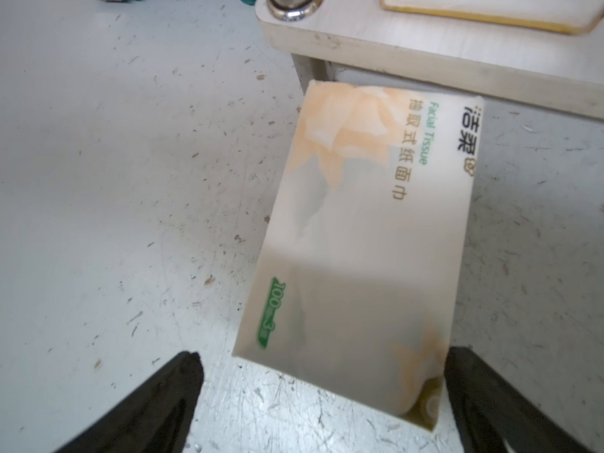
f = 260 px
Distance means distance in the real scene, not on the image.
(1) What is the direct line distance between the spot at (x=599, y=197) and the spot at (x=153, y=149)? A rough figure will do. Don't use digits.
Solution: thirty-one centimetres
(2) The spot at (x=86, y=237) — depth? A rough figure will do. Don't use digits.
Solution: twenty-one centimetres
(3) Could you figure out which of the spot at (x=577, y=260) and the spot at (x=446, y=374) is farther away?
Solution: the spot at (x=577, y=260)
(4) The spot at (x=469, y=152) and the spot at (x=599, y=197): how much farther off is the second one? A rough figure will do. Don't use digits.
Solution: four centimetres
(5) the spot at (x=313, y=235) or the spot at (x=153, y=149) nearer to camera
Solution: the spot at (x=313, y=235)
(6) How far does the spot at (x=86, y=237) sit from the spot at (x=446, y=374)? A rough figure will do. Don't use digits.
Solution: twenty-five centimetres
